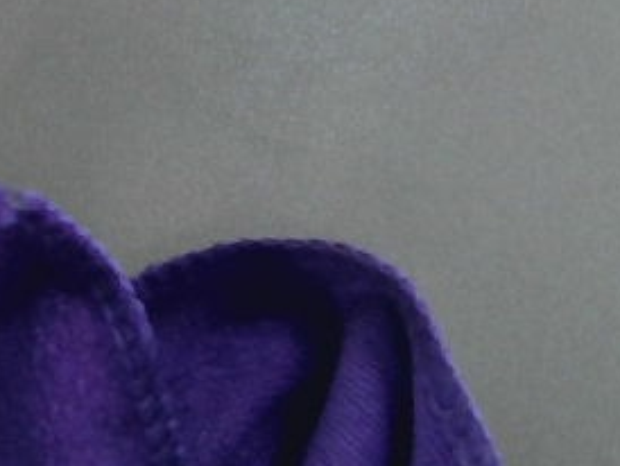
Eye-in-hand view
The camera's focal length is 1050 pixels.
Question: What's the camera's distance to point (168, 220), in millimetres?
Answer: 191mm

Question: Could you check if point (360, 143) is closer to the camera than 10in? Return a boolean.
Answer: true

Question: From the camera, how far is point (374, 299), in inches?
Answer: 6.9in

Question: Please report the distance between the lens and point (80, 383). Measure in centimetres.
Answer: 16.4cm

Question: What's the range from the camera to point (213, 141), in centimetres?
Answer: 19.7cm

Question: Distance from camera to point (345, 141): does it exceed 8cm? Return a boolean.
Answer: true

